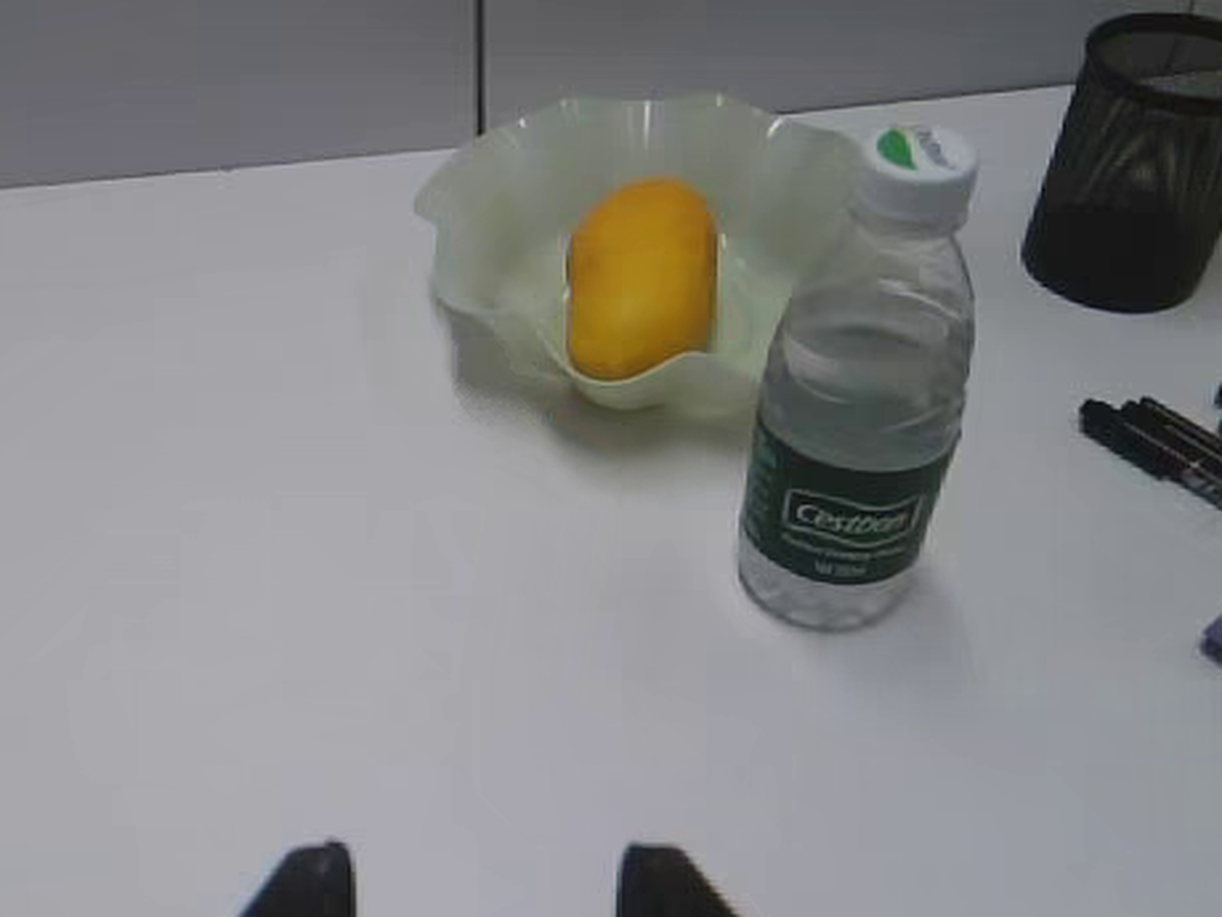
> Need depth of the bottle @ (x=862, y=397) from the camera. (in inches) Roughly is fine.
15
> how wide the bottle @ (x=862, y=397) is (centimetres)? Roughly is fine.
6
